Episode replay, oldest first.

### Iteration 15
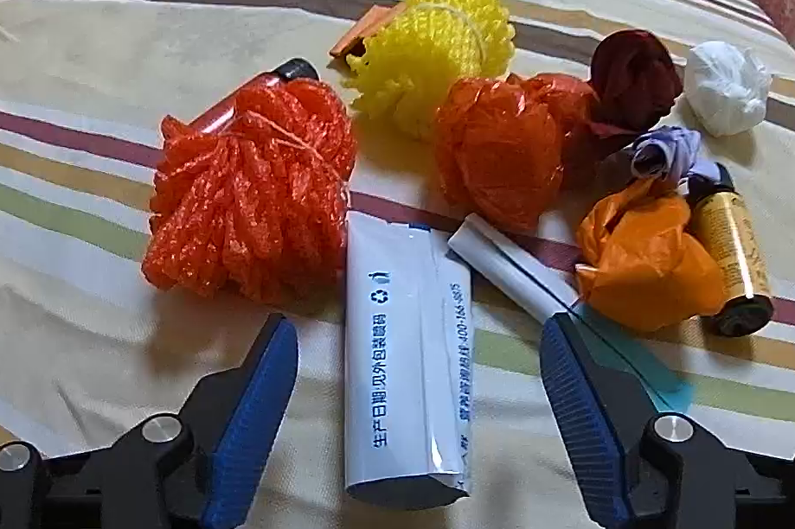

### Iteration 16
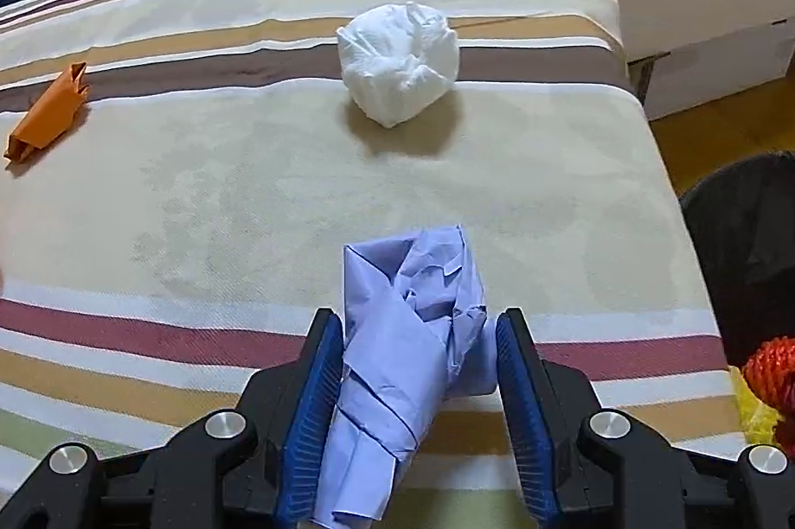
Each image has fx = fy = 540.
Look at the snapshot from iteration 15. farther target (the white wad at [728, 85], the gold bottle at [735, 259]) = The white wad.
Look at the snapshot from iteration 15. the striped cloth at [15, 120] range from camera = 22 cm.
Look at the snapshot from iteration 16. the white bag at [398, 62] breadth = 5 cm.
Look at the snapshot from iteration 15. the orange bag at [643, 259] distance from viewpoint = 14 cm.
